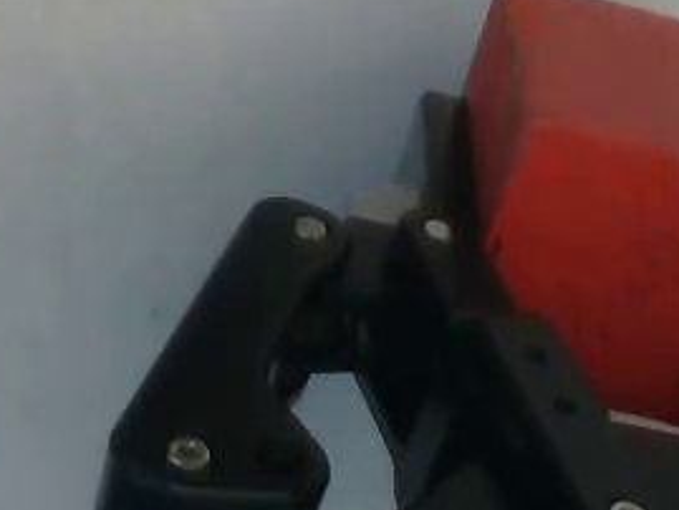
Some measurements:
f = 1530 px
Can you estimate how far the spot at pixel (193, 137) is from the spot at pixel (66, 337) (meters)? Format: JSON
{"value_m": 0.060}

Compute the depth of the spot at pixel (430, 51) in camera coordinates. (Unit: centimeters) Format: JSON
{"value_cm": 32.2}

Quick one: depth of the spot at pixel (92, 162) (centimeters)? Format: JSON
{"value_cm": 33.2}

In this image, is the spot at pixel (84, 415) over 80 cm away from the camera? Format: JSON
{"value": false}

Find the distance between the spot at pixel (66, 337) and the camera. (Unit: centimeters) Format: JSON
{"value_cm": 35.7}

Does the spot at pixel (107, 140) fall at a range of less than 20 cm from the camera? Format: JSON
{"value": false}

